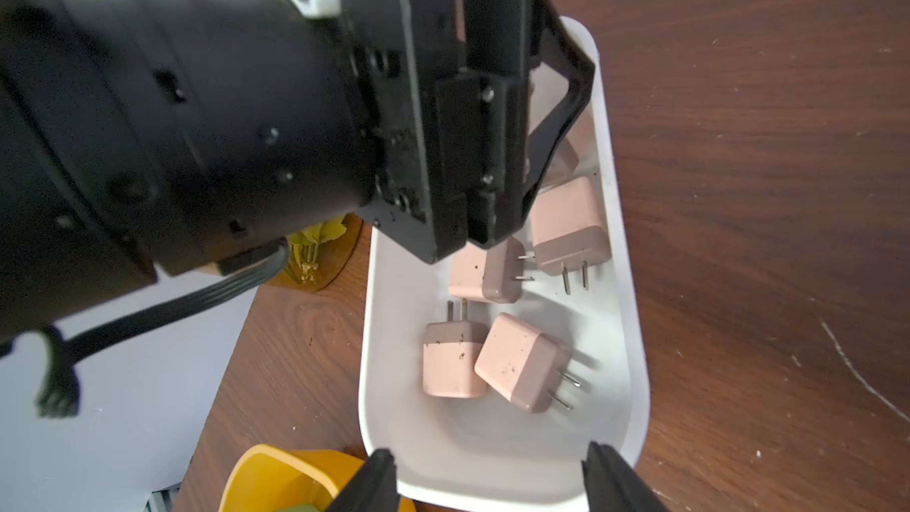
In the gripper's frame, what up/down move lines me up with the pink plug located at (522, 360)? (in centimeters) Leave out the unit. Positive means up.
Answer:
-4.2
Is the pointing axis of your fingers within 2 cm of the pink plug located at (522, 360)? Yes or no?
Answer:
No
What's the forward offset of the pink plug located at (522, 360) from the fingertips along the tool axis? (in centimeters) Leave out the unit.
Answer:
9.4
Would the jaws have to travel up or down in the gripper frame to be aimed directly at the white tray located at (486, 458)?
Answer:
down
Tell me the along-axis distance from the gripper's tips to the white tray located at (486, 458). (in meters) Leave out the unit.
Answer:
0.076
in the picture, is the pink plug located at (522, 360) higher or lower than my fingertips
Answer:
Higher
